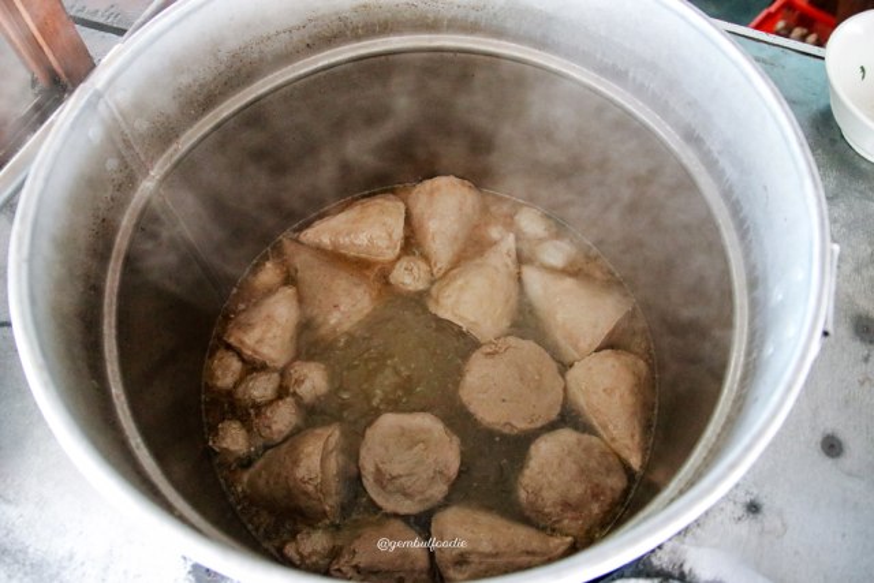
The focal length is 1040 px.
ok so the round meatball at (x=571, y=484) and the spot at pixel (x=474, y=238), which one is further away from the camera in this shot The spot at pixel (x=474, y=238) is further away.
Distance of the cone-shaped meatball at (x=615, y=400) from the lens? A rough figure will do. Roughly 73 cm from the viewpoint.
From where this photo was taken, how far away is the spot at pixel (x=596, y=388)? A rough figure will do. Roughly 73 cm from the viewpoint.
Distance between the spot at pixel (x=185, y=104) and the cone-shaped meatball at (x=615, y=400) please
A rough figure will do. My estimate is 36 cm.
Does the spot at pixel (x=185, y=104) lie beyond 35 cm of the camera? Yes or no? Yes
